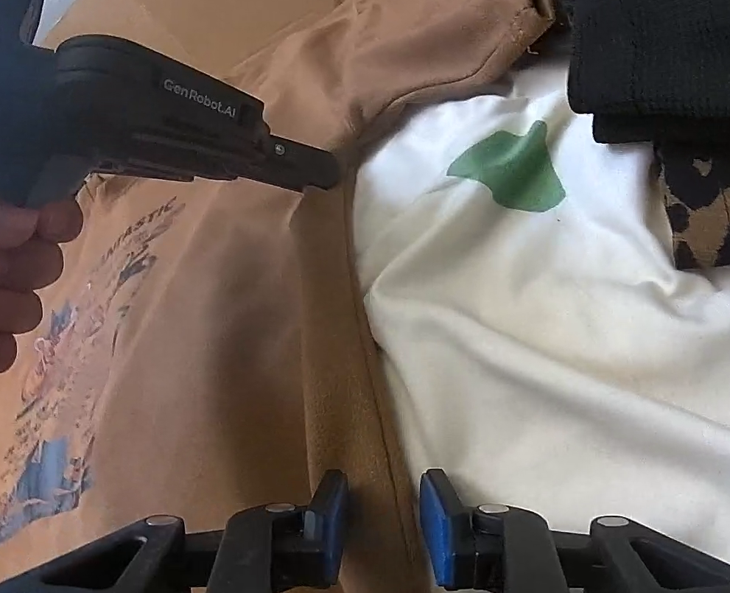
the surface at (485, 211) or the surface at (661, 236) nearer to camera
surface at (661, 236)
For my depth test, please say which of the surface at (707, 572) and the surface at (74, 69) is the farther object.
surface at (74, 69)
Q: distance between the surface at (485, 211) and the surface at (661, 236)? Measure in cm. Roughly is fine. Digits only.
6
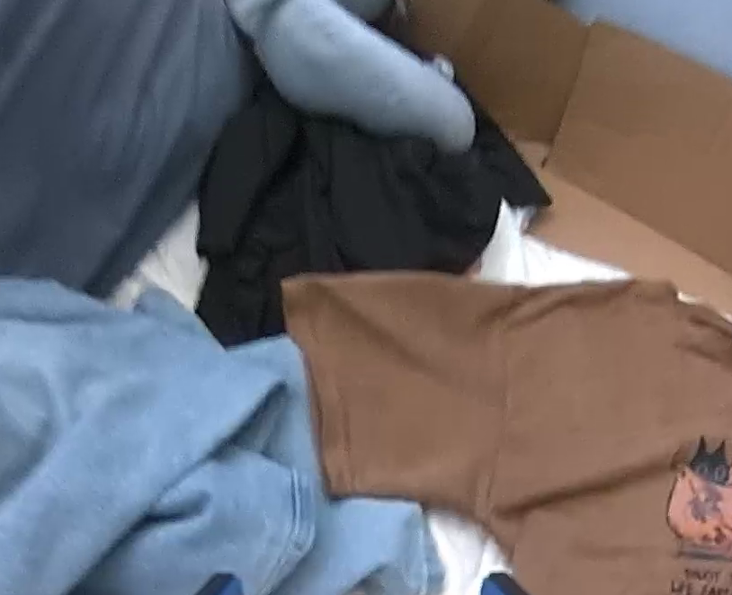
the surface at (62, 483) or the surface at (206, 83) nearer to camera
surface at (62, 483)
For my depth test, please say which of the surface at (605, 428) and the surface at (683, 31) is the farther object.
surface at (683, 31)
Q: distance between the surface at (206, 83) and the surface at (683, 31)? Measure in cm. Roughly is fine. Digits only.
48
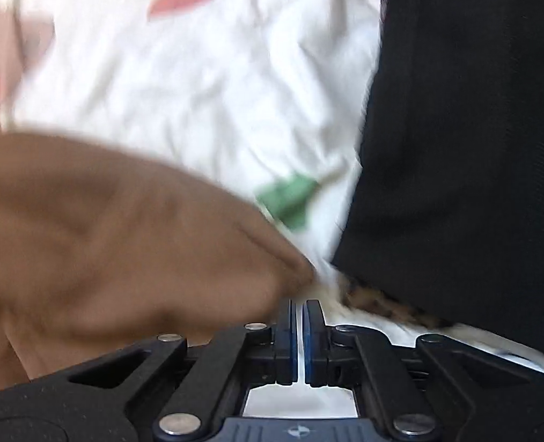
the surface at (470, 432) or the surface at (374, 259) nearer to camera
surface at (470, 432)
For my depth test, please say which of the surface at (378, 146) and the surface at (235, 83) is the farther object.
surface at (235, 83)
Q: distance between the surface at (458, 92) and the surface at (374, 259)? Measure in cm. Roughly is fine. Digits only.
11
